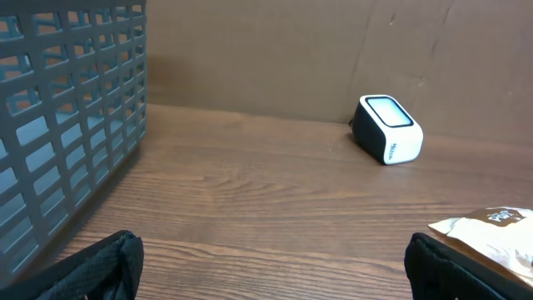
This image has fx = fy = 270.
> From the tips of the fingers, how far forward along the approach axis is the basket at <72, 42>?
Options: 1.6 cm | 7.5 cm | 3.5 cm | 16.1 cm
16.1 cm
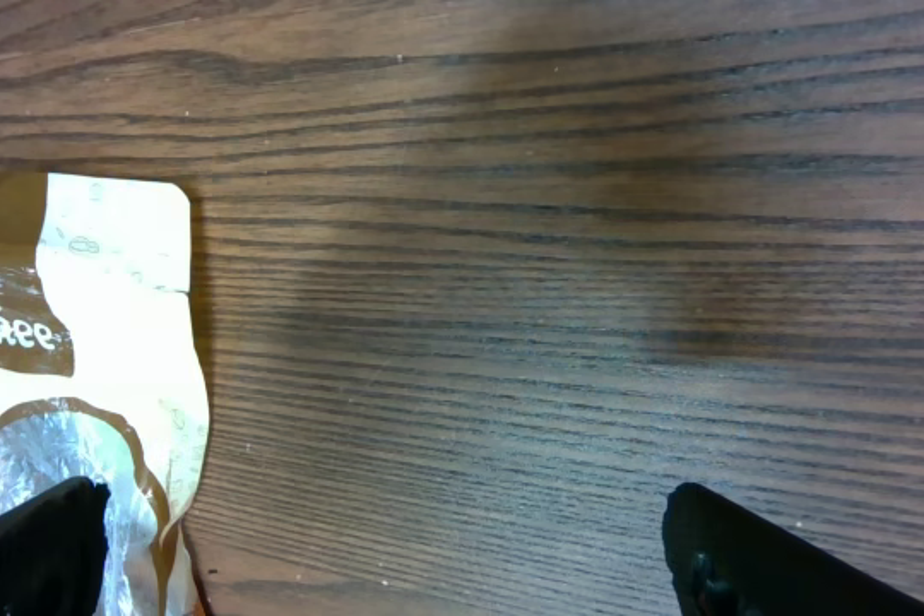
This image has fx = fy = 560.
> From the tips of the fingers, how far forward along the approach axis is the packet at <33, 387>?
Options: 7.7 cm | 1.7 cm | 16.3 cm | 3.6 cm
7.7 cm
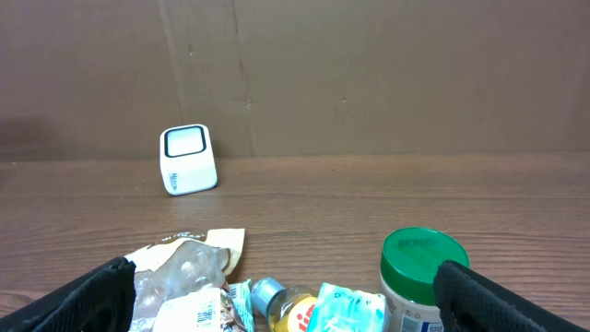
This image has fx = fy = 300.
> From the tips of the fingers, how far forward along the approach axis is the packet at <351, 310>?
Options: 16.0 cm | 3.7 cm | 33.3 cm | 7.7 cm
7.7 cm
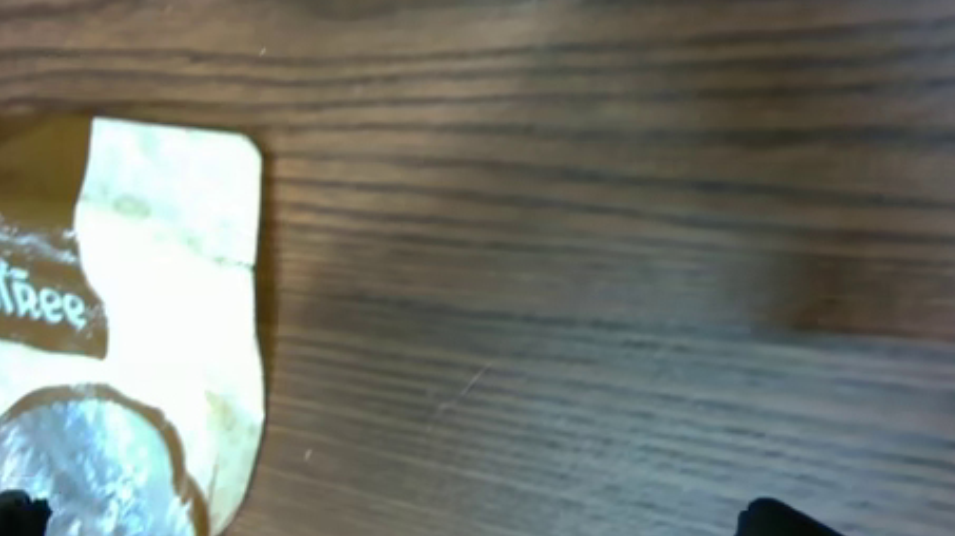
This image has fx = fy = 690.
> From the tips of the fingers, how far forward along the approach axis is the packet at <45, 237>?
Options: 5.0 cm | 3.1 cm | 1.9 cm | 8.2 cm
8.2 cm
